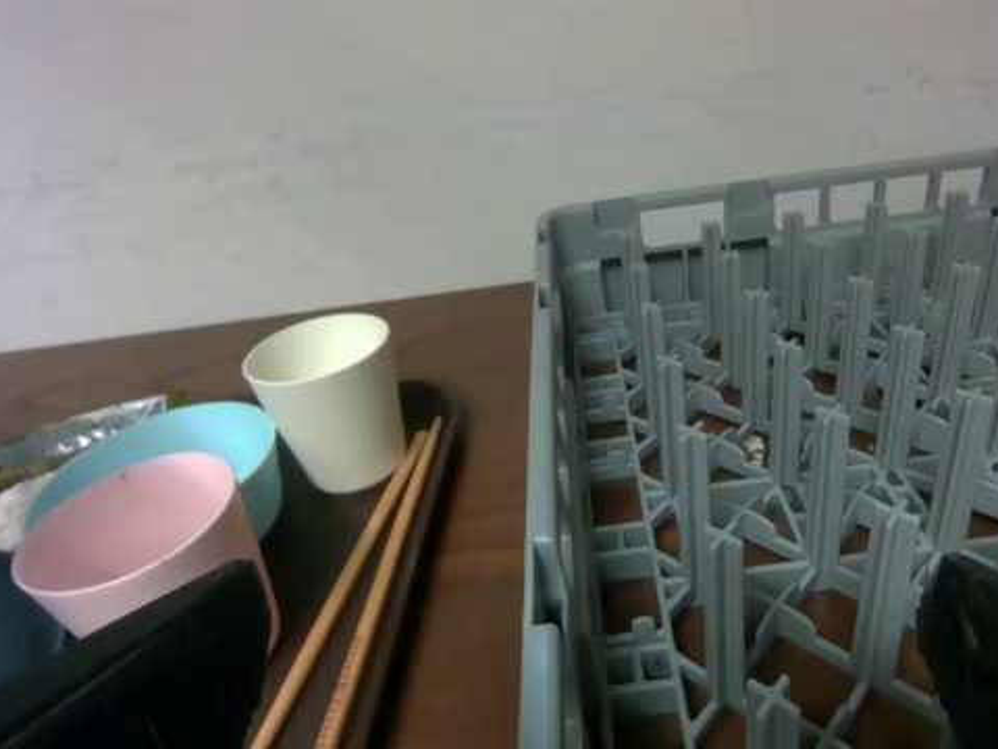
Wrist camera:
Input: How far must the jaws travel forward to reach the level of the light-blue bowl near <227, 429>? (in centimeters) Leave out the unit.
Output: 26.5
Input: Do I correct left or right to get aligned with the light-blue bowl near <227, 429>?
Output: left
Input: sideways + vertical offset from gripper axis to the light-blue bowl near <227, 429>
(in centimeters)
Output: left 20.7, then down 12.0
